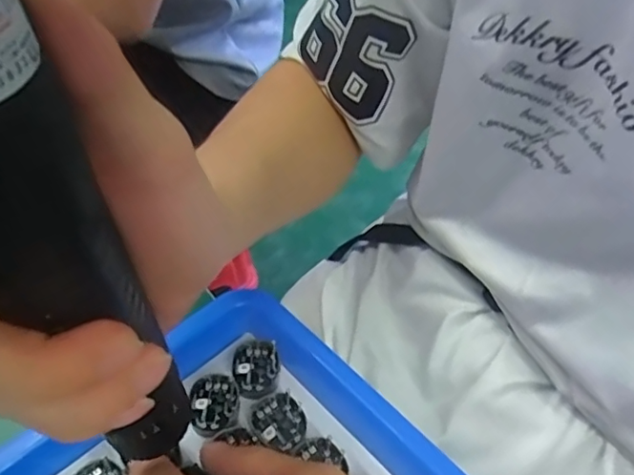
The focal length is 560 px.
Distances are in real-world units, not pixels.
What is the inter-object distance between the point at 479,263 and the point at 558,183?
7.9cm

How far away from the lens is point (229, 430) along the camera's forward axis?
10.48 inches

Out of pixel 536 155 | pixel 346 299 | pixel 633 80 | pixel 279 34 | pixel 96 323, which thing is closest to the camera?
pixel 96 323

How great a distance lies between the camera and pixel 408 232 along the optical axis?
453 mm

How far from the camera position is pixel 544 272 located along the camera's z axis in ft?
1.001

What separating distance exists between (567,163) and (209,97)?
0.646 metres

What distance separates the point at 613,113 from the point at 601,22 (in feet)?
0.119

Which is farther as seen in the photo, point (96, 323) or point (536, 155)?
point (536, 155)

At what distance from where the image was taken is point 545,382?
33.9 centimetres

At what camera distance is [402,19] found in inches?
11.44

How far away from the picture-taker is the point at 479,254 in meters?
0.333

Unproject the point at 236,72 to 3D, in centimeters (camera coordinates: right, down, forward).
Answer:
(-11.1, -22.7, 77.1)

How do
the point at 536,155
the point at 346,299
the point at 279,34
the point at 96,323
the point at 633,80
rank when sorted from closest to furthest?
the point at 96,323 → the point at 633,80 → the point at 536,155 → the point at 346,299 → the point at 279,34

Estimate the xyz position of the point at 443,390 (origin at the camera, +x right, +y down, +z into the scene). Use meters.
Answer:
(0.082, 0.099, 0.363)

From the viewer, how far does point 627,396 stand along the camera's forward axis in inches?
10.51

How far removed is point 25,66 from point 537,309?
0.286 metres

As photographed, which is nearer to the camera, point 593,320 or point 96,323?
point 96,323

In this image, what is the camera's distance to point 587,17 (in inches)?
8.87

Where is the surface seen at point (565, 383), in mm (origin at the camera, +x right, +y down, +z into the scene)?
(142, 84, 320)

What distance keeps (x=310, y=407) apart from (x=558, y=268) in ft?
0.489

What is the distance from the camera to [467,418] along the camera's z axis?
34.4 cm

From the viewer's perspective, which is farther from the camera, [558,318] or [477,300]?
[477,300]

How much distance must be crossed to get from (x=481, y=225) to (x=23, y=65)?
27.2 cm
